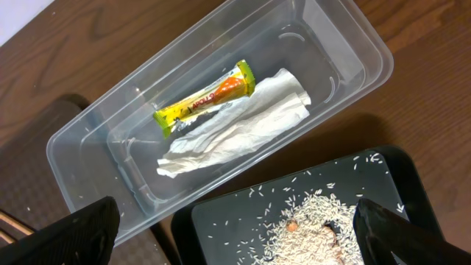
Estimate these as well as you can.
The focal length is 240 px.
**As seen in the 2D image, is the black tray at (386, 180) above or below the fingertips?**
Above

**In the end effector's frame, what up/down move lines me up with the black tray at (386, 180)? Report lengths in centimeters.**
Down 9.1cm

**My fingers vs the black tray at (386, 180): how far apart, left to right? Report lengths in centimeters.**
Right 17.3cm

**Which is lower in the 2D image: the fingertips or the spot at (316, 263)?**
The spot at (316, 263)

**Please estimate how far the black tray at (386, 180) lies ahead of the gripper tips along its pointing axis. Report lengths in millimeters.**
151mm

